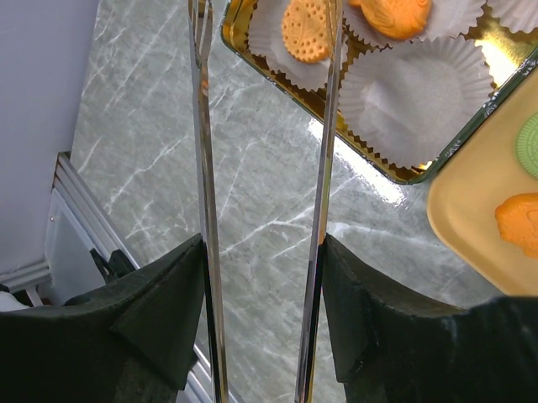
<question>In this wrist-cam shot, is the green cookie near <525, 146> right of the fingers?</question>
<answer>yes</answer>
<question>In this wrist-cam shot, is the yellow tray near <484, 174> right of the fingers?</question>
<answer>yes</answer>
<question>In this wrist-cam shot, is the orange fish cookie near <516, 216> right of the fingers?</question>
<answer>yes</answer>
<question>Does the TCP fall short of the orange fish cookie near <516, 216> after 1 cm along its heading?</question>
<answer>yes</answer>
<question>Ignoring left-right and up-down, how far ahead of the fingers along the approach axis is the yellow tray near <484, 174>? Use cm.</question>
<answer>Around 5.9 cm forward.</answer>
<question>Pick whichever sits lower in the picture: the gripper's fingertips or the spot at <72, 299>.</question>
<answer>In the picture, the spot at <72, 299> appears lower than the gripper's fingertips.</answer>
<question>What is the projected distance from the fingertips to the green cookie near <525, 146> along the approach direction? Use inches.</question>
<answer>Around 2.2 in forward.</answer>
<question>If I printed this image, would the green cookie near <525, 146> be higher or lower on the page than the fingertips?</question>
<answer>The green cookie near <525, 146> is higher in the image.</answer>
